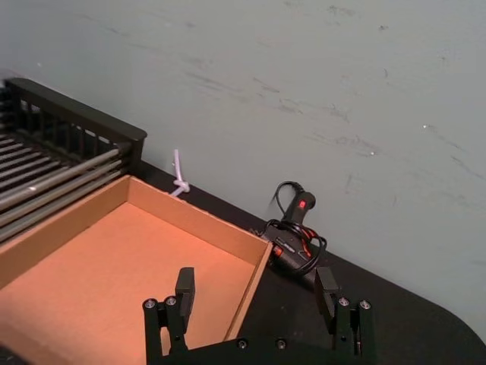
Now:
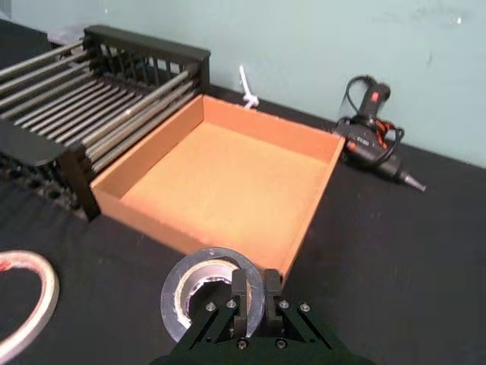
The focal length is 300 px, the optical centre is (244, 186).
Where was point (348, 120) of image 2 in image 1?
[277, 223]
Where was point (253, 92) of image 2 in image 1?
[184, 179]
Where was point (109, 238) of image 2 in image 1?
out of view
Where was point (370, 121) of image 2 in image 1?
[297, 228]
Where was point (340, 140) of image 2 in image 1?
[268, 245]
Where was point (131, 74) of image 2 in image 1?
[51, 135]
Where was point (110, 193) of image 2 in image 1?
out of view
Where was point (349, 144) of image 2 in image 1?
[276, 249]
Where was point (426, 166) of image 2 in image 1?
[345, 278]
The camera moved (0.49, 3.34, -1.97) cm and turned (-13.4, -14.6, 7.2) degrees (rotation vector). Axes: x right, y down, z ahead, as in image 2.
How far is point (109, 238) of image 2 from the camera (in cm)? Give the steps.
Same point in image 1: out of view, so can't triangulate
Depth ≈ 28.6 cm
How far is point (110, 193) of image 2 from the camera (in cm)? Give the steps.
Same point in image 1: out of view, so can't triangulate
Depth ≈ 30.3 cm
